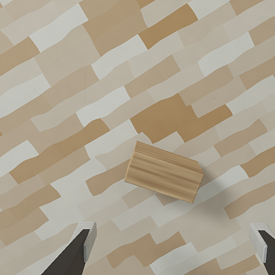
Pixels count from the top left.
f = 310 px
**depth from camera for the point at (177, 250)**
It's 22.9 centimeters away.

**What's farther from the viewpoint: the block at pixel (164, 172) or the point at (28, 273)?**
The point at (28, 273) is more distant.

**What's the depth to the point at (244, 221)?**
Estimated at 22.2 centimeters.

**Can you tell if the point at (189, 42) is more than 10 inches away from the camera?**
no

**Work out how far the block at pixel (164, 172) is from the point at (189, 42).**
About 8.6 centimeters apart.

